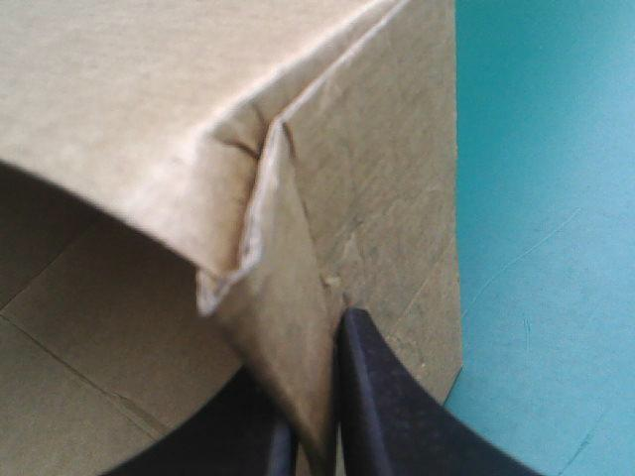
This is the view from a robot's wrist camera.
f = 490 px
- how far away is pixel (360, 146) from the camera in this shot
No need to be exact.
- It's roughly 4 in from the lens.
- Next: depth of pixel (494, 363) minus depth of pixel (447, 418). No need to be exact.
- Roughly 6 in.
- Of pixel (341, 187) and pixel (585, 104), which is a longer way from the camera?
- Pixel (585, 104) is further away.
- Please report the distance between the lens and pixel (341, 372). No need to be exact.
- It's 4 in away.
- I want to know how far pixel (341, 372) is from pixel (494, 363). No need to be exact.
- Approximately 6 in.
- Where along the depth axis is pixel (513, 175), counting from the camera? No need to be exact.
- The camera is 11 in from pixel (513, 175).
